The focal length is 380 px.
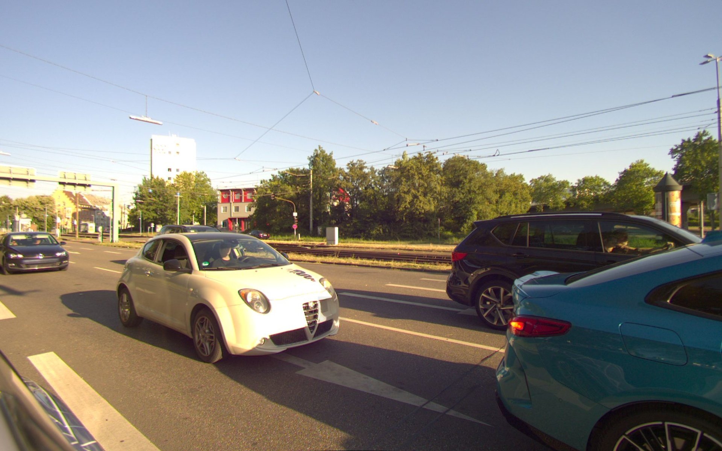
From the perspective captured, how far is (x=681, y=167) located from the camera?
2321 inches

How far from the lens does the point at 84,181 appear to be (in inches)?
1434

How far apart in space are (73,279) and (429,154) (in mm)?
41545

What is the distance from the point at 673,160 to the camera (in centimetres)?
5840

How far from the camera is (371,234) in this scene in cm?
5024

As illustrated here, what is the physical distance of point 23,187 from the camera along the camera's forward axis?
33161 mm

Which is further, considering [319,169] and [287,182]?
[287,182]

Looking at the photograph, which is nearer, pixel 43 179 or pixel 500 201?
pixel 43 179

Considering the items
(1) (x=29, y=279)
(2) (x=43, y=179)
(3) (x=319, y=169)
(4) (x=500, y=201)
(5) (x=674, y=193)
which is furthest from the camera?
(3) (x=319, y=169)

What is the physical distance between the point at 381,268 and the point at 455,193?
34.4 meters

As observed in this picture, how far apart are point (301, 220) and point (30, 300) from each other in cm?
5816

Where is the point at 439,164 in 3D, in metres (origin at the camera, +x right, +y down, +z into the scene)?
(10.82, -7.44, 48.46)

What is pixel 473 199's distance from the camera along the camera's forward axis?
155 feet

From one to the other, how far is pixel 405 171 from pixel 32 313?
4221 centimetres

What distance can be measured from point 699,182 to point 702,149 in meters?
11.7

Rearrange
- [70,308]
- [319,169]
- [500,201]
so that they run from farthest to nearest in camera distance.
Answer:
[319,169] > [500,201] > [70,308]

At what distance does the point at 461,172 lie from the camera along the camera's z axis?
49.8 meters

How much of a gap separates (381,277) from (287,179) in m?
65.5

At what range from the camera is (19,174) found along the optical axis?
32.9 metres

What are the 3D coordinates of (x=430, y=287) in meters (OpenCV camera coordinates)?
(1.92, 1.58, 9.60)

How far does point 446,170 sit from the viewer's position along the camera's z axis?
49.5m

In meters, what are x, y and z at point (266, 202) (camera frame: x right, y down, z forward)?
(-18.29, -4.39, 76.91)
